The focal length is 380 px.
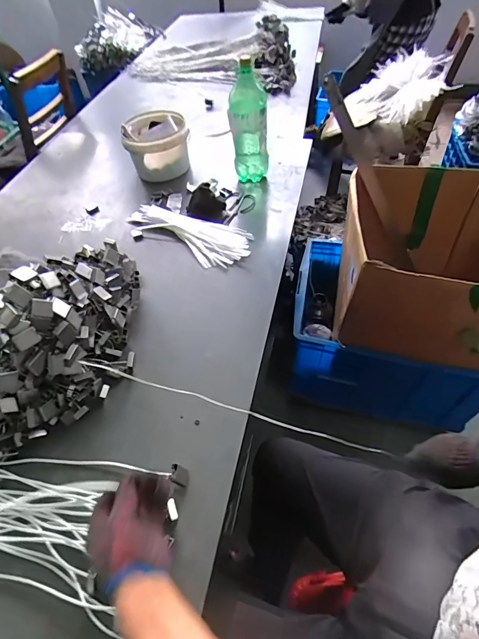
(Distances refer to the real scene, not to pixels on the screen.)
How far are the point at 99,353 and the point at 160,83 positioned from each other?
4.230 feet

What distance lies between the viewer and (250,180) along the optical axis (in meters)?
1.105

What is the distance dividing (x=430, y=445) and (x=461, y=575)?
302 mm

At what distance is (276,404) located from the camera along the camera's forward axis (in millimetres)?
1370

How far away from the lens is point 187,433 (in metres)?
0.676

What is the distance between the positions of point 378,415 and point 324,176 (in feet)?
5.367

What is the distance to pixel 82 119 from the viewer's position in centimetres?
145.7

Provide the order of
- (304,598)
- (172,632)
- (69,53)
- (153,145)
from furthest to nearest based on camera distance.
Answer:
(69,53) → (153,145) → (304,598) → (172,632)

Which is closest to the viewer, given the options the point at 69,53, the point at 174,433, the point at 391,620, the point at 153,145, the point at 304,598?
the point at 391,620

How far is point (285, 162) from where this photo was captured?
1.148 metres

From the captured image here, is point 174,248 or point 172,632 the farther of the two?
point 174,248

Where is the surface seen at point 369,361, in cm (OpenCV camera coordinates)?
(38.3, 12.3, 110.8)

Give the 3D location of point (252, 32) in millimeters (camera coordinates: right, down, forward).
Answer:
(51, -1106, 1444)

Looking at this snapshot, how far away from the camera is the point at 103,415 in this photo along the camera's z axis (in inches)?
26.63

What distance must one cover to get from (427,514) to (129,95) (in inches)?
67.43

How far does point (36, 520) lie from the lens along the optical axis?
1.859 feet

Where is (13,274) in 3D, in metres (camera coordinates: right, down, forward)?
(-0.364, -0.073, 0.600)

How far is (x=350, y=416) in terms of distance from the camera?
4.491 ft

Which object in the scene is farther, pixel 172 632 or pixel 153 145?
pixel 153 145

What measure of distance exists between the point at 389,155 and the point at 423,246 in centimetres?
43.0

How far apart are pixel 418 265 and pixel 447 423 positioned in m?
0.523

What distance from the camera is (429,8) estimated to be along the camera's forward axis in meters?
1.176

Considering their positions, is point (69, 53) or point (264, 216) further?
point (69, 53)
